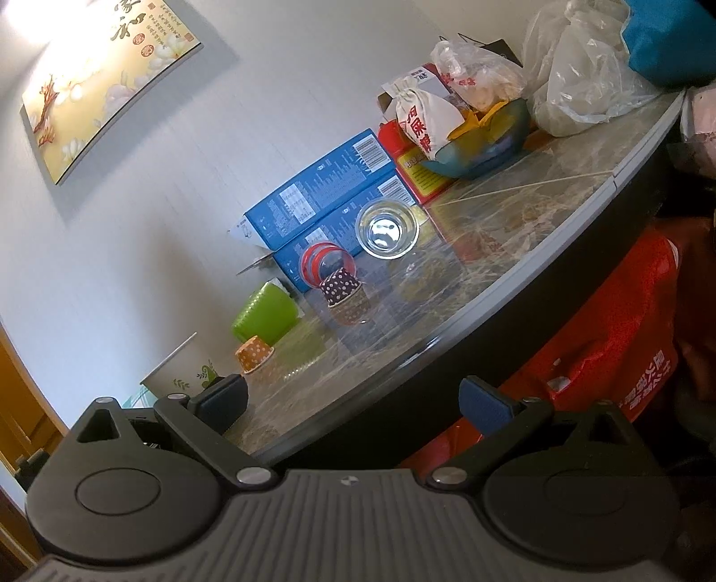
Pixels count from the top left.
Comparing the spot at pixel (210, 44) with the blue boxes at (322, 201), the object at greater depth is the spot at pixel (210, 44).
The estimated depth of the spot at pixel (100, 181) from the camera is 30.6 in.
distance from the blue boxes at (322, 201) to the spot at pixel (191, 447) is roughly 24.2 in
